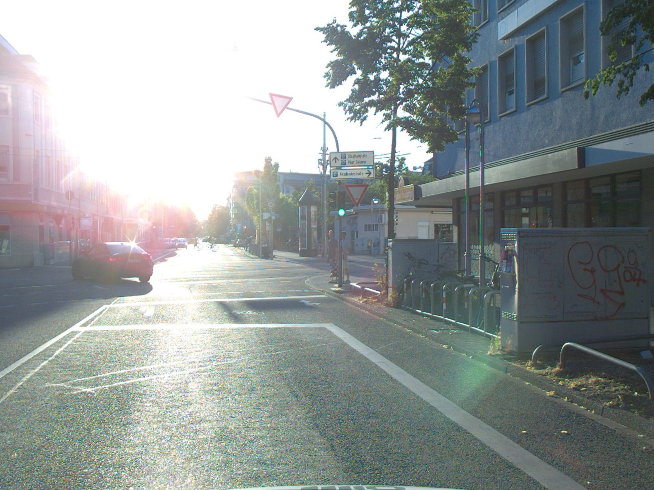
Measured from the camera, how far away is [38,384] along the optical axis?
706cm

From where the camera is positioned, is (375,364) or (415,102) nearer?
(375,364)

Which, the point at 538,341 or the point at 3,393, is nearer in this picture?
the point at 3,393

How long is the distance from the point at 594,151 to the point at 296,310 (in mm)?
6961

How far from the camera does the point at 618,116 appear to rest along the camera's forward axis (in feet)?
48.1

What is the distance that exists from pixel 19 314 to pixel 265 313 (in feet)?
18.4

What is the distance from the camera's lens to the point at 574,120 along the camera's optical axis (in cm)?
1646

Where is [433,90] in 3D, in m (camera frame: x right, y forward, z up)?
(2.62, 16.30, 3.63)

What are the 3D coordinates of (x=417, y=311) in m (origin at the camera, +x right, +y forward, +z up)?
(1.91, 13.90, -1.33)

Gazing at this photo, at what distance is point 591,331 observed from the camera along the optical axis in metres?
9.03

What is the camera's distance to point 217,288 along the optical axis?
21747mm

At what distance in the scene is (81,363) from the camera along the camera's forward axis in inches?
329

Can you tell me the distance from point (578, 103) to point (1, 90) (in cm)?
3523

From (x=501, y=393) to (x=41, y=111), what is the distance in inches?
1668

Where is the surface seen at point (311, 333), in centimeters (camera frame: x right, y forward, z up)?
(-27, 1132, -145)

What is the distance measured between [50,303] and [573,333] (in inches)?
521

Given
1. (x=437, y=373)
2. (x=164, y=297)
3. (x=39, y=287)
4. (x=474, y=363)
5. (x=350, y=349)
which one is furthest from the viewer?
(x=39, y=287)

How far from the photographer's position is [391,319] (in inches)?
530

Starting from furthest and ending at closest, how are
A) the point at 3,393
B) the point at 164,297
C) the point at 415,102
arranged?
1. the point at 164,297
2. the point at 415,102
3. the point at 3,393

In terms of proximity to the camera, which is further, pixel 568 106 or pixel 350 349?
pixel 568 106

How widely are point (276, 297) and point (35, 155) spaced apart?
96.3 feet

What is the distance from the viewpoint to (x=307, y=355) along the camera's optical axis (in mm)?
8927

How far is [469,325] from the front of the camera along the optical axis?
11166 mm
